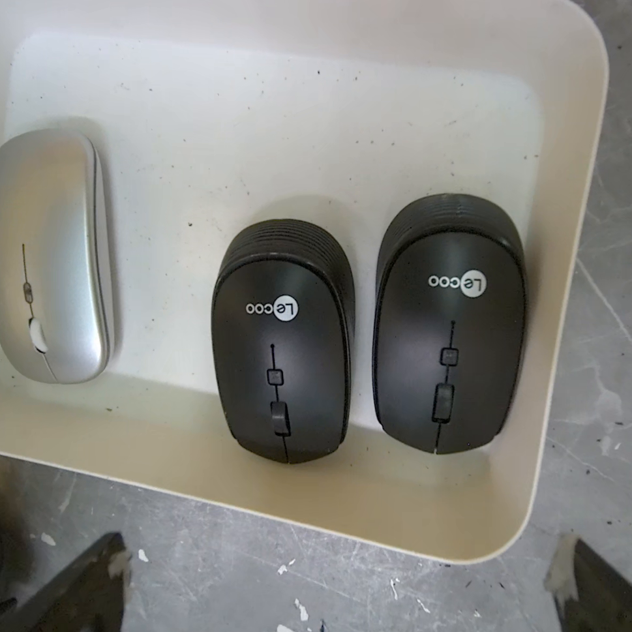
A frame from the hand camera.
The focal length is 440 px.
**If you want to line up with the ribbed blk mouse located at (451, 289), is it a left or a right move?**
right

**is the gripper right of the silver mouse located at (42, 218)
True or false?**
true

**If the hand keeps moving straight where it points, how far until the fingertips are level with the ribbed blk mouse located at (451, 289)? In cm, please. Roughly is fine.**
9

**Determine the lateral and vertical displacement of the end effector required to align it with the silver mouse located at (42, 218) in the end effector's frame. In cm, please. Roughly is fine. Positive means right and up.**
-14, 3

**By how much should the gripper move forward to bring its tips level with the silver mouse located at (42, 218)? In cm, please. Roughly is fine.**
13

